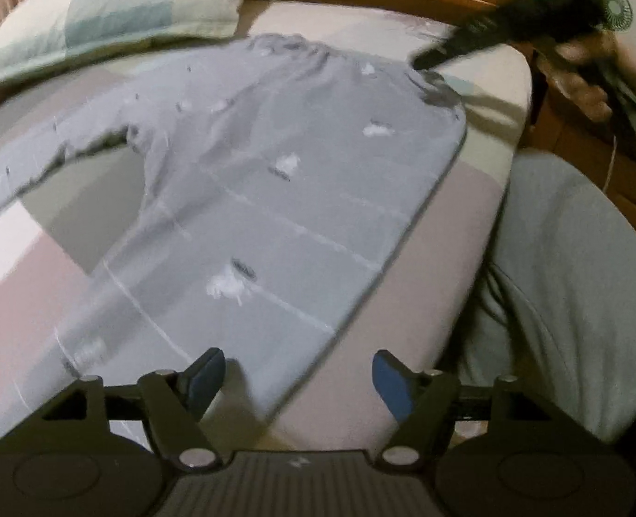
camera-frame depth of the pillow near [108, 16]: 42.0 centimeters.
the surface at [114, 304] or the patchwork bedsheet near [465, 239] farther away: The patchwork bedsheet near [465, 239].
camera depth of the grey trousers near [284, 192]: 23.5 centimeters.
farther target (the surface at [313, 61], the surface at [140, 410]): The surface at [313, 61].
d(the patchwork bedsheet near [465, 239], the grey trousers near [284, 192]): 12.7 centimeters.
